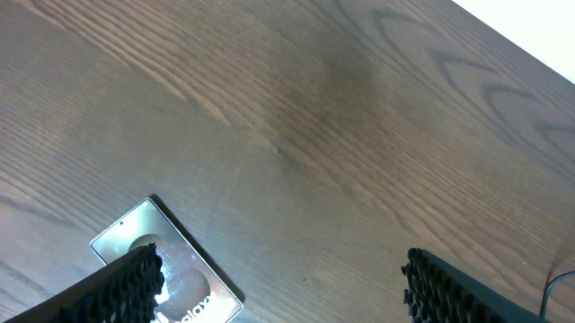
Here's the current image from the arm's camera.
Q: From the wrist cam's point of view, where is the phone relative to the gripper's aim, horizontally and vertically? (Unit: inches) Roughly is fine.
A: 4 inches to the left and 8 inches down should do it.
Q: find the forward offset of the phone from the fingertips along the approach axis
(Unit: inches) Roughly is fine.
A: Around 6 inches to go.
